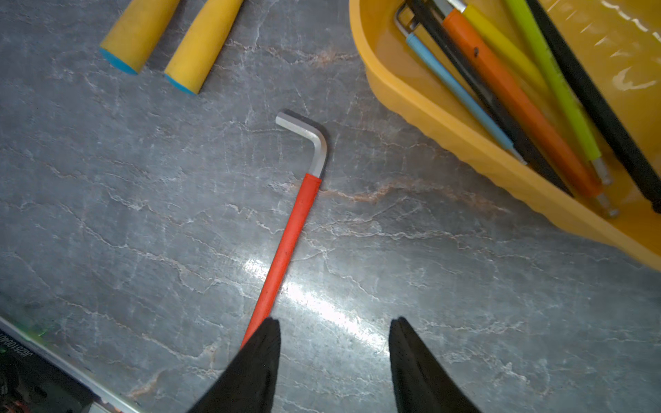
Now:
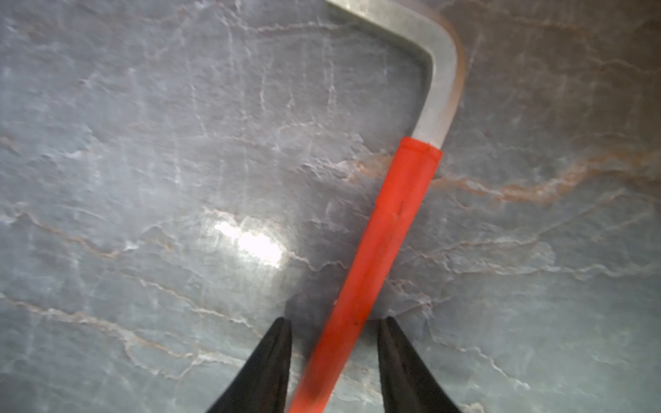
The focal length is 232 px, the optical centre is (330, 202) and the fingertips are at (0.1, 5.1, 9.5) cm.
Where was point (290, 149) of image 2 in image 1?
[263, 178]
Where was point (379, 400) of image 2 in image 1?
[303, 307]
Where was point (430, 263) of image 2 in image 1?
[324, 230]
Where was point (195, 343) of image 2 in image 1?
[214, 272]
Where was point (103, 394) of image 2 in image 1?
[164, 302]
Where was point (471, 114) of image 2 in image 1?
[337, 164]
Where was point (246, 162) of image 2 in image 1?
[245, 183]
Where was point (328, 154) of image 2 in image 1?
[279, 180]
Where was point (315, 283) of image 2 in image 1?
[272, 240]
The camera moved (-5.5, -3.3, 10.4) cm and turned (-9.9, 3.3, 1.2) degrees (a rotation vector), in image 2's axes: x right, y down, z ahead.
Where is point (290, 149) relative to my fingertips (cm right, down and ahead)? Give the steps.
Match in image 1: (263, 178)
Lens distortion: small
Without the rotation = (263, 178) rotated by (9.9, -3.3, -1.2) degrees = (245, 137)
Shift in x = 245 − 290 = -45 px
Pixels from centre = 245 − 330 = -85 px
Depth = (focal length × move right − pixels from centre × move ahead) / shift = (232 × (-5.5) − (-85) × 10.4) / (-45) = (-1276 − (-884)) / (-45) = -392 / (-45) = 8.7 cm
Right of the camera ≈ -1.6 cm
Down from the camera ≈ -1.8 cm
From the fingertips = (right, down, depth) − fingertips = (-1.6, -1.8, 8.7) − (0.1, 5.1, 9.5) = (-1.7, -6.9, -0.8) cm
Between the fingers? no
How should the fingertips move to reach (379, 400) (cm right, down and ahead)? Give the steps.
Match in image 1: (303, 307)
Lens distortion: small
Without the rotation = (303, 307) rotated by (9.9, -3.3, -1.2) degrees = (293, 263)
Shift in y = 263 − 400 = -137 px
Pixels from centre = 263 − 202 = 61 px
Depth = (focal length × move down − pixels from centre × move ahead) / shift = (232 × (-3.3) − 61 × 10.4) / (-137) = (-765.6 − 634.4) / (-137) = -1400 / (-137) = 10.2 cm
Right of the camera ≈ 2.1 cm
Down from the camera ≈ 8.2 cm
From the fingertips = (right, down, depth) − fingertips = (2.1, 8.2, 10.2) − (0.1, 5.1, 9.5) = (2.0, 3.1, 0.7) cm
Between the fingers? no
